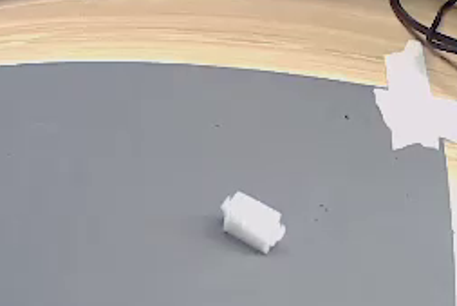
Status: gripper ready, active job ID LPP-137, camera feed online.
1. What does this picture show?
A small white plastic piece lies on a grey mat on top of a wooden surface.
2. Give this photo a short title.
White plastic part on grey mat
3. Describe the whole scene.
A small, blocky white part rests on a grey mat with a few dark specks on it. The mat lies on a light wood-grain surface, with pieces of white tape at its right-hand corner. A dark cable is partly visible in the top right corner.
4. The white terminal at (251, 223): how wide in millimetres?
21 mm
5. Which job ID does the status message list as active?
LPP-137
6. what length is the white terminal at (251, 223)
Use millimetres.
32 mm
